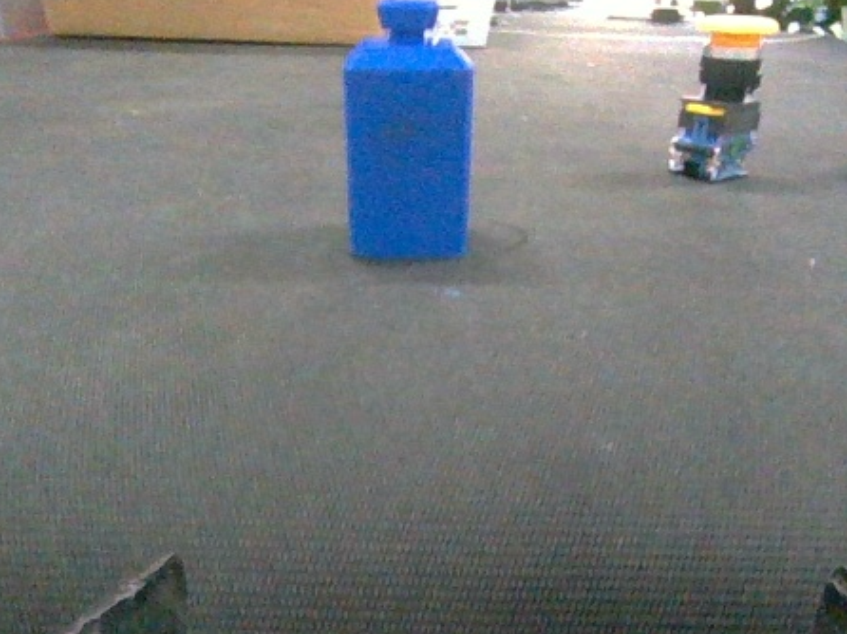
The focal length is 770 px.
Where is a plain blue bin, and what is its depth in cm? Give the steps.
Pixel: (407, 82)
Edge pixels: (346, 129), (471, 129)
Span in the image = 471 - 346 = 125 px
Real span: about 4.6 cm
Depth = focal length * real span / span in the image = 770 * 4.6 / 125 = 28.3 cm
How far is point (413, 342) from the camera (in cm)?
24.3
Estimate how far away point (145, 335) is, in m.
0.246
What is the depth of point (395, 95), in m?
0.273
